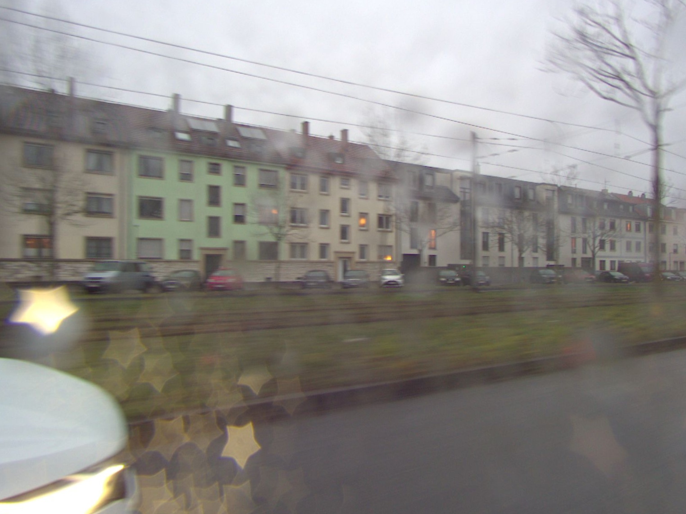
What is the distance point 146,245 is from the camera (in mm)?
34322

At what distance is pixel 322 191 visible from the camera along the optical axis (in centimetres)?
4271

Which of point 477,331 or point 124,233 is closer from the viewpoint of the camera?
point 477,331

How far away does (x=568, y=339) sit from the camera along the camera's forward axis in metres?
7.58

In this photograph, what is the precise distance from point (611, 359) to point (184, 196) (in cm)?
3411

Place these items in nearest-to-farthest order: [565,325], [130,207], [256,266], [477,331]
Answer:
[477,331] < [565,325] < [130,207] < [256,266]

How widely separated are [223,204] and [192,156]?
4460 millimetres

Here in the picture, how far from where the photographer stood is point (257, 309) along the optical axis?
1193 cm

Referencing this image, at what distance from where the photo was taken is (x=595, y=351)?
722cm

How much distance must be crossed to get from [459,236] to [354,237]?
15.2m

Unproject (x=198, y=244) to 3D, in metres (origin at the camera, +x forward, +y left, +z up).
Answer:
(36.21, 11.97, 1.00)

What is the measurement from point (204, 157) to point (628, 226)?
224ft

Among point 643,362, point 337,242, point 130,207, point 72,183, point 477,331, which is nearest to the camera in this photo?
point 643,362

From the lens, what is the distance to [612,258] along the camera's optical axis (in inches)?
2766

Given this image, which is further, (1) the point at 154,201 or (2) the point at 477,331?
(1) the point at 154,201

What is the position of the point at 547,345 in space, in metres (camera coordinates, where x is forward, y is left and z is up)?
(7.02, -3.18, -1.32)

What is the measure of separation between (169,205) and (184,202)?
4.11ft

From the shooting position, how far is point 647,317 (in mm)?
9932

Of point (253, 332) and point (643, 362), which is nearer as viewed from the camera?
point (643, 362)

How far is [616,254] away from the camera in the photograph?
70.8 meters

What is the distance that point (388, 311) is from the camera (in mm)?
11875

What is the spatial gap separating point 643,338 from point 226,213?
33.3m

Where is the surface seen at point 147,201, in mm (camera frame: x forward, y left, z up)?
(38990, 17459, 4779)
